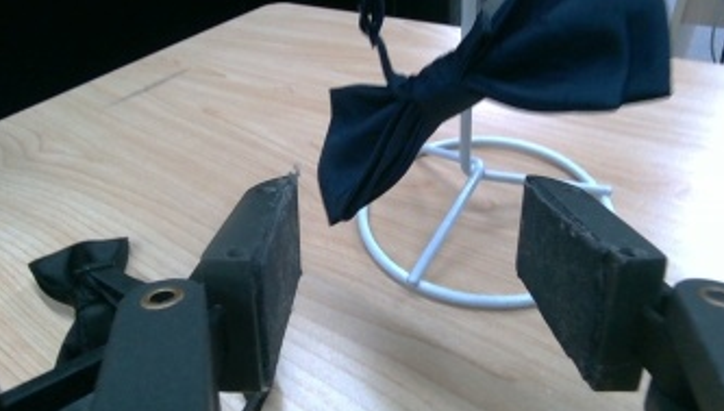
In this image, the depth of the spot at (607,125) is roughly 12.3in.
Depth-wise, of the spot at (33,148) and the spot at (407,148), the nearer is the spot at (407,148).
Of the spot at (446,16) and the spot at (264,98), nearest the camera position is the spot at (264,98).
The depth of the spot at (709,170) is 10.4in.
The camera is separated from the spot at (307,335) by 8.3in.
